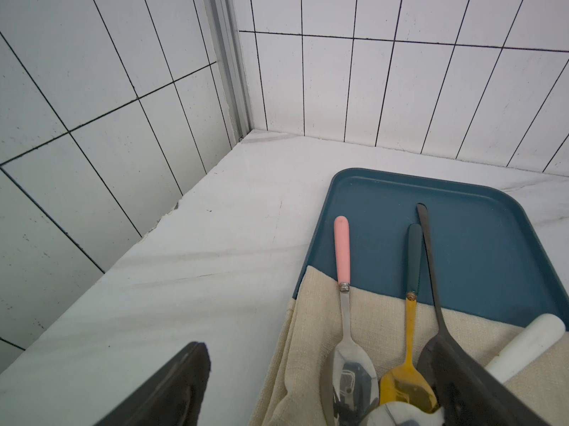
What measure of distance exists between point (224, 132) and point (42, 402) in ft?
1.387

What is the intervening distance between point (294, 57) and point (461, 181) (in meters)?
0.325

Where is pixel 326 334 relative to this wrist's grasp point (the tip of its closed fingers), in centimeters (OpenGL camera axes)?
(2.3, -4.0, -9.2)

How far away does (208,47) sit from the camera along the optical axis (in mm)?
419

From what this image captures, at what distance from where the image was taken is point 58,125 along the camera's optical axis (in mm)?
283

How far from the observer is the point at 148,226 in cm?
37.7

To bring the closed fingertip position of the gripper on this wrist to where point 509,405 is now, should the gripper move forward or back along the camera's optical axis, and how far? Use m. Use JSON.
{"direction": "back", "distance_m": 0.041}

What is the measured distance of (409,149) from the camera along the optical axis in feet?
1.348

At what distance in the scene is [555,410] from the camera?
13.9 cm

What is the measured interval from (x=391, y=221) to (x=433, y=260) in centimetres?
6.1

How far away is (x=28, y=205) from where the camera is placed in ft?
0.870

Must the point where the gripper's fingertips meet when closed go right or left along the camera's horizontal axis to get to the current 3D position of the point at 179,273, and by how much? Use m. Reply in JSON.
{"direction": "left", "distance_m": 0.114}

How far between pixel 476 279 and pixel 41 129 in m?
0.460

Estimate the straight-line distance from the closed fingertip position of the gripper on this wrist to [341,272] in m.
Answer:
0.136

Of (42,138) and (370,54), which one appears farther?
(370,54)

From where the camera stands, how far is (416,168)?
1.174 ft

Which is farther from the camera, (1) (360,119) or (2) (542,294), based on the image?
(1) (360,119)

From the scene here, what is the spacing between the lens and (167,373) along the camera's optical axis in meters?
0.075

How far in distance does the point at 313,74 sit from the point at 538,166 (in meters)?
0.392

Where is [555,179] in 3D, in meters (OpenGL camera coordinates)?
(0.408, 0.048, -0.316)

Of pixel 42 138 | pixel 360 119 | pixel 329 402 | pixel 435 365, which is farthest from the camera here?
pixel 360 119

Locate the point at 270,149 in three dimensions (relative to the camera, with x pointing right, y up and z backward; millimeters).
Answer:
(-20, 100, -407)

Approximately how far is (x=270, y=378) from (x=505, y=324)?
19.9cm

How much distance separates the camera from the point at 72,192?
0.988 feet

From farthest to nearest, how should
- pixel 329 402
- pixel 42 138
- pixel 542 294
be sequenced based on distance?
pixel 42 138, pixel 542 294, pixel 329 402

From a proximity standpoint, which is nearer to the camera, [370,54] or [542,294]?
[542,294]

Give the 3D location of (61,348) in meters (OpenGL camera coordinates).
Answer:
(-0.175, -0.101, -0.211)
